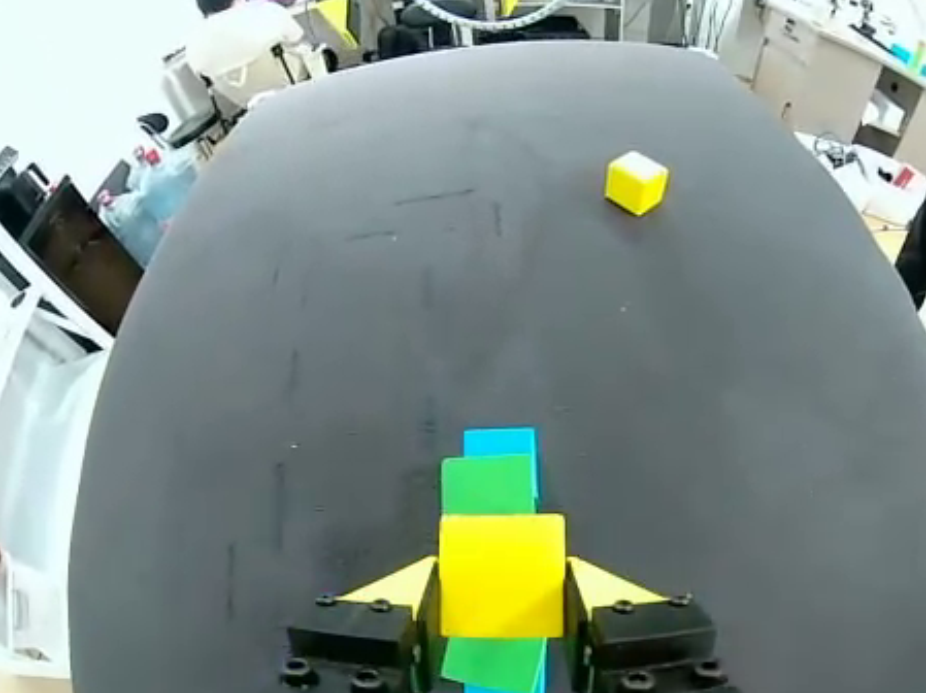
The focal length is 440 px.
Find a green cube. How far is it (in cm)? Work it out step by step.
Pixel: (491, 483)
Edge pixels: (442, 485), (531, 485)
Span in pixels = 531 - 442 = 89 px
Actual span ≈ 2.9 cm
Depth = focal length · actual span / span in pixels = 440 · 2.9 / 89 = 14.3 cm
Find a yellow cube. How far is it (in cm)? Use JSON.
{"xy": [502, 564], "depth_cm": 10.4}
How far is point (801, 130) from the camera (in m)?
1.251
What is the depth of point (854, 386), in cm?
20.7
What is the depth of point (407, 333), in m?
0.244
